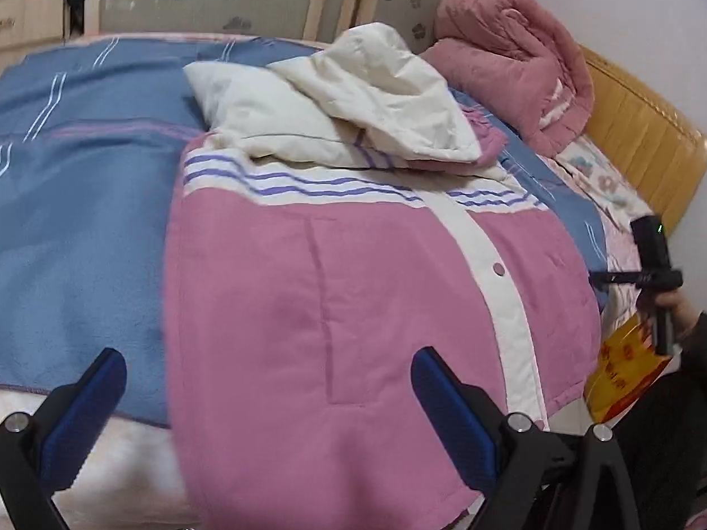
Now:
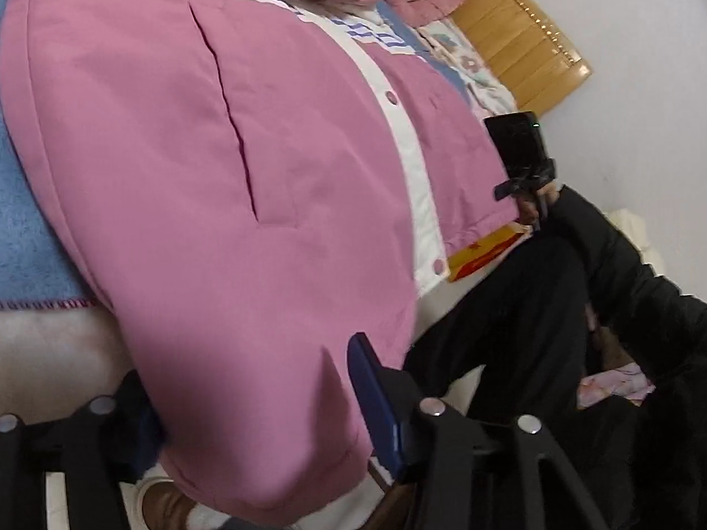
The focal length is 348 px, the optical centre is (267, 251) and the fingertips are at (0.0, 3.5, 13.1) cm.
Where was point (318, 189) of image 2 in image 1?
[391, 377]
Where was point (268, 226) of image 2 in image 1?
[337, 406]
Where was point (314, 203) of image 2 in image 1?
[384, 387]
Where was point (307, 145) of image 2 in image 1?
[388, 339]
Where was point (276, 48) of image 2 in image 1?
[375, 252]
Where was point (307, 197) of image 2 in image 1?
[378, 383]
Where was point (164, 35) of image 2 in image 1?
[281, 255]
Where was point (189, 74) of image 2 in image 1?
[295, 292]
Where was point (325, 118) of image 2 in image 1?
[414, 310]
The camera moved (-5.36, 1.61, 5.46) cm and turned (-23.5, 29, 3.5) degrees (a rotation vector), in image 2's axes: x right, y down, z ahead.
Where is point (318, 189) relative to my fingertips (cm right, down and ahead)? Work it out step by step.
Match in image 1: (391, 377)
Lens distortion: too large to triangulate
Estimated depth ≈ 15.8 cm
Right of the camera = (x - centre x) * depth / focal length = (318 - 267) * 15.8 / 348 = 2.3 cm
Down from the camera = (y - centre y) * depth / focal length = (189 - 251) * 15.8 / 348 = -2.8 cm
From the fingertips = (right, down, depth) - fingertips = (2.3, -2.8, 15.8) - (0.0, 3.5, 13.1) = (2.3, -6.3, 2.7) cm
Would the fingertips close on that exact spot? no
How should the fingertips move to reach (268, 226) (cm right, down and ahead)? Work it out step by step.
Match in image 1: (337, 406)
Lens distortion: too large to triangulate
Estimated depth ≈ 13.5 cm
Right of the camera = (x - centre x) * depth / focal length = (268 - 267) * 13.5 / 348 = 0.0 cm
Down from the camera = (y - centre y) * depth / focal length = (226 - 251) * 13.5 / 348 = -1.0 cm
From the fingertips = (right, down, depth) - fingertips = (0.0, -1.0, 13.5) - (0.0, 3.5, 13.1) = (0.0, -4.5, 0.4) cm
Would the fingertips close on that exact spot? no
